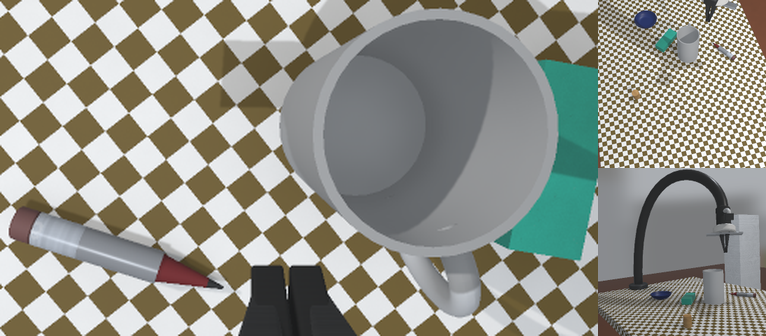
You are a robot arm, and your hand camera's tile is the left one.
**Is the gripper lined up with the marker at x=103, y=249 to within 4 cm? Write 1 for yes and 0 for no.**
0

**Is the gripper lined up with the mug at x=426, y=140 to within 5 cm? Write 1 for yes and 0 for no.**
0

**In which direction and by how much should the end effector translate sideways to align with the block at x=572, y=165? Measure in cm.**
Just about 14.1 cm to the right.

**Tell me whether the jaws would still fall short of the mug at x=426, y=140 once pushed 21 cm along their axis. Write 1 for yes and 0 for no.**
0

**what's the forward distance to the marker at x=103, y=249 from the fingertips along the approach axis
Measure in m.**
Looks like 0.140 m.

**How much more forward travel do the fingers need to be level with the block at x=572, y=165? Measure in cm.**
About 14.7 cm along the axis.

